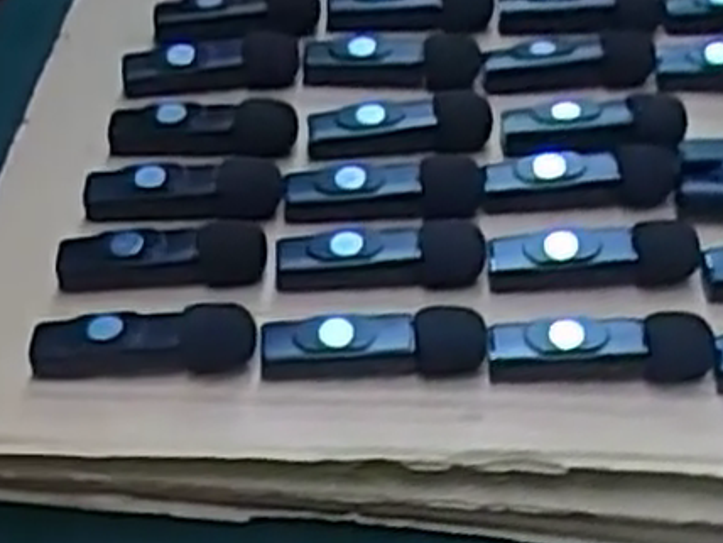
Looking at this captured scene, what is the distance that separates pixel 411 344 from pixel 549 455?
50 mm

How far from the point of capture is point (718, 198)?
1.329 feet

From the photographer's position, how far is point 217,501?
38.1cm

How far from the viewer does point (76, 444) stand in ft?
1.157

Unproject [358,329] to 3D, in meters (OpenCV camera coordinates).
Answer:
(-0.001, 0.016, 0.357)

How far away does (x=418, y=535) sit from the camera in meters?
0.381

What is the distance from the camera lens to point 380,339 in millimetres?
356

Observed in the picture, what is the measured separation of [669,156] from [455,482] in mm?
138

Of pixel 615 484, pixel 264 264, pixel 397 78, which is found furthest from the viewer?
pixel 397 78

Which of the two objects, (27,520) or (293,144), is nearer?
(27,520)

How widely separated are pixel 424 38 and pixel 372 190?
0.294ft

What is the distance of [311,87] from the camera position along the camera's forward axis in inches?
18.03

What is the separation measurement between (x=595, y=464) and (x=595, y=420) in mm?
13

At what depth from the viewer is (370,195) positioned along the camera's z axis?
0.404 metres

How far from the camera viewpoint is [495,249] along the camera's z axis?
0.384m

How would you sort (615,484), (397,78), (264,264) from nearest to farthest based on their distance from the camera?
(615,484) → (264,264) → (397,78)

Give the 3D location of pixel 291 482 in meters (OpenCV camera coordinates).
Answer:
(-0.021, 0.062, 0.364)

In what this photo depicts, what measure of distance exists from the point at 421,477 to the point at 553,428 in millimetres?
40

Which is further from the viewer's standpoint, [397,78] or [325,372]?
[397,78]

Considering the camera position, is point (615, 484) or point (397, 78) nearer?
point (615, 484)

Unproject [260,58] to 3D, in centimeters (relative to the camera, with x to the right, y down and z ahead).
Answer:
(-3.7, -7.9, 45.9)

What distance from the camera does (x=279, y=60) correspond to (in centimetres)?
46.1

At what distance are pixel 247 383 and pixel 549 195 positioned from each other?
4.70 inches
